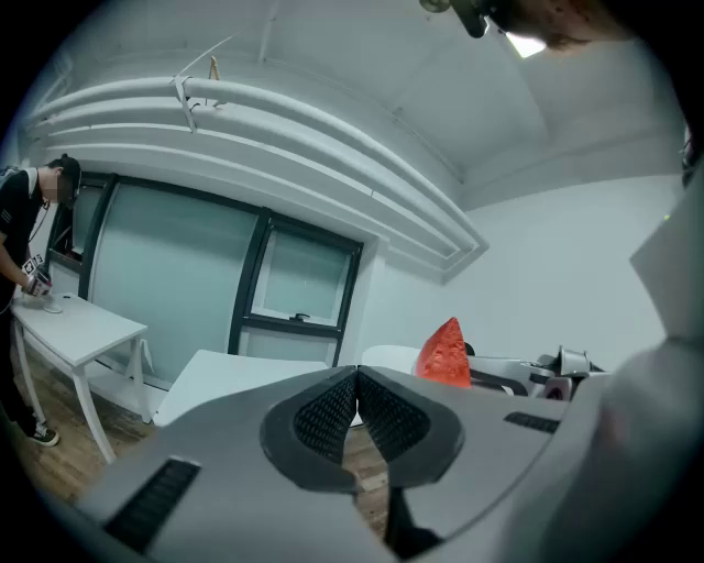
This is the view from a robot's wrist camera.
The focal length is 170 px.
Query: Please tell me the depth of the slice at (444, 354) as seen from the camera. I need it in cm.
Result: 12.3 cm.
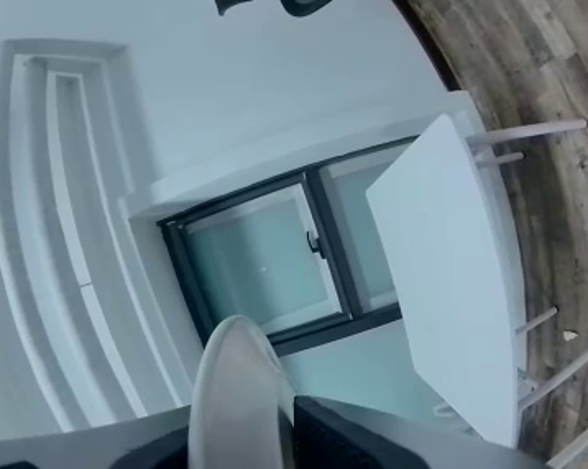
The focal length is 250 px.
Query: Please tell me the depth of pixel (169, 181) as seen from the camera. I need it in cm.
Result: 104.0 cm.
